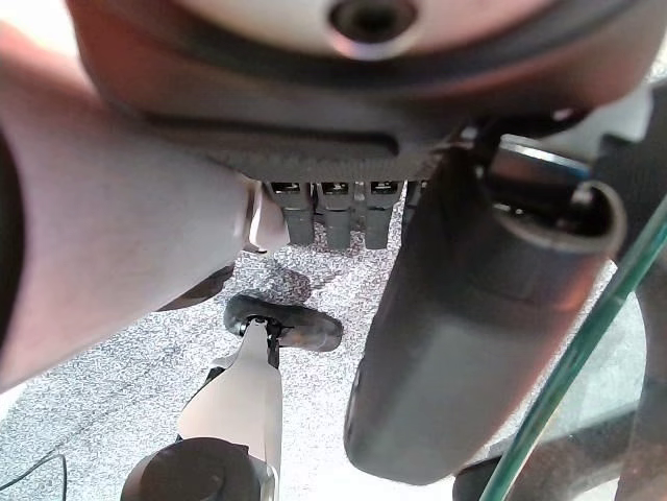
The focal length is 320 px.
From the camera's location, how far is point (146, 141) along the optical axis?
60 mm

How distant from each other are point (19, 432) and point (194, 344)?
0.43 m

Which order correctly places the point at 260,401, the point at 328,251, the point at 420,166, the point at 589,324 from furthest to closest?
1. the point at 328,251
2. the point at 260,401
3. the point at 589,324
4. the point at 420,166

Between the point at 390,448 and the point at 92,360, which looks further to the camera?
the point at 92,360

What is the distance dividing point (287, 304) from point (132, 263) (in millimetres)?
495

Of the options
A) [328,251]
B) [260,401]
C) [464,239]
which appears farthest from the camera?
[328,251]

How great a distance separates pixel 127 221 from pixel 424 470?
7.6 centimetres

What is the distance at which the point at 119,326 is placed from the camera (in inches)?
2.79

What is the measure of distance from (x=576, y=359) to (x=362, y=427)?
0.09m

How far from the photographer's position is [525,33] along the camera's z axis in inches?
1.53

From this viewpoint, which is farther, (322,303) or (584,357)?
(322,303)

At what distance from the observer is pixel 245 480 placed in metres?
0.22

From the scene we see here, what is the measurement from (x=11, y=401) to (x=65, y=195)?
85.4 cm

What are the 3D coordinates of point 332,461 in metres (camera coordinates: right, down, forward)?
(-0.035, 0.419, 0.669)

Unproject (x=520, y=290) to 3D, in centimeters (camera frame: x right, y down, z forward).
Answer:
(2.3, 0.4, 4.2)

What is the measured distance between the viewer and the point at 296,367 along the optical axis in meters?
0.60

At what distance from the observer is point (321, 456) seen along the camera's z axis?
0.67 meters

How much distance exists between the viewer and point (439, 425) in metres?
0.06

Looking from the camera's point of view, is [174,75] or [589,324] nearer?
[174,75]

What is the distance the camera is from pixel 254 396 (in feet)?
1.02

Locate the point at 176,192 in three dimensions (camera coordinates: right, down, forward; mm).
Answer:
(-39, -16, 72)

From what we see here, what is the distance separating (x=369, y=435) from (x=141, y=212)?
65 millimetres

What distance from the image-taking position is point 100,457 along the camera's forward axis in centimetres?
63.9
